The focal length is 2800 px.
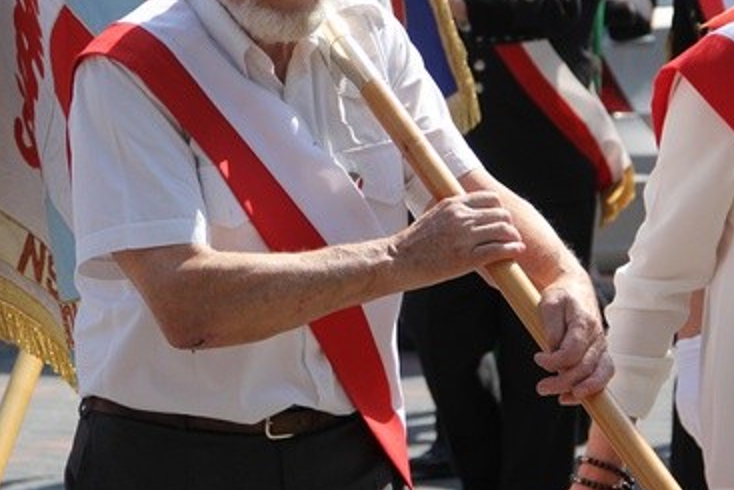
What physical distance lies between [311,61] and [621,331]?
73 centimetres

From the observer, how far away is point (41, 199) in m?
5.38

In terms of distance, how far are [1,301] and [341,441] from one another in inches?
65.0

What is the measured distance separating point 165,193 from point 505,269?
0.47 metres

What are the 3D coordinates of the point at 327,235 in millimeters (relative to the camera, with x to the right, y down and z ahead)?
(-55, -14, 3857)

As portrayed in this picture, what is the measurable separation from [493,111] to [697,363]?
10.9ft

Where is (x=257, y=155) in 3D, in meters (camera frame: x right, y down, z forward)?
(-0.15, -0.12, 3.83)

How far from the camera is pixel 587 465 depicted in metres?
4.36

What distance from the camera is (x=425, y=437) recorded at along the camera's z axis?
9382mm

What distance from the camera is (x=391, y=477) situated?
13.2ft

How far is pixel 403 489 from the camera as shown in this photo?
13.3 feet

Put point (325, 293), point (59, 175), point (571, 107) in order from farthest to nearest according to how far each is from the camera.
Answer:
point (571, 107) > point (59, 175) > point (325, 293)

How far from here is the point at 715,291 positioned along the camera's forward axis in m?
4.31

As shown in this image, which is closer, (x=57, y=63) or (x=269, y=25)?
(x=269, y=25)

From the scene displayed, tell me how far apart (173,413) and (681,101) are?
98 cm

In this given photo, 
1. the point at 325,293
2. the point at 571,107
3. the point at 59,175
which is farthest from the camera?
the point at 571,107

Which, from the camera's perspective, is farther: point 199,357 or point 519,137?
point 519,137

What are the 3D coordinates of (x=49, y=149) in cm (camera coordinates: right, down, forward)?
(-60, -18, 525)

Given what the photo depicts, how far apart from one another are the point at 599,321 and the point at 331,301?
16.8 inches

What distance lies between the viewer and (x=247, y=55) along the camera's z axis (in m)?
3.89

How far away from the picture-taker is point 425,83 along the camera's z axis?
13.4 ft

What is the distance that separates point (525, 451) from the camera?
24.6 ft
